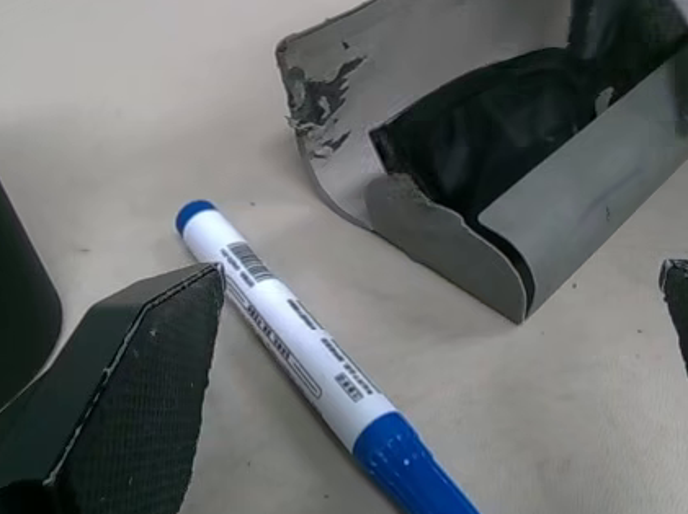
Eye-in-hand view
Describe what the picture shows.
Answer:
A white marker with blue ends lies on a pale surface beside a scuffed grey open object, with dark gripper fingers at the edges.
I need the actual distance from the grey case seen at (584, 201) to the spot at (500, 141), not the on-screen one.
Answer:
I'd say 3.1cm.
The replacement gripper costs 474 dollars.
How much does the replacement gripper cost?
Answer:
474 dollars
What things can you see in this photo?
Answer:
There is a white and blue marker, a worn grey holder-like object with a black inside, and dark gripper fingers.
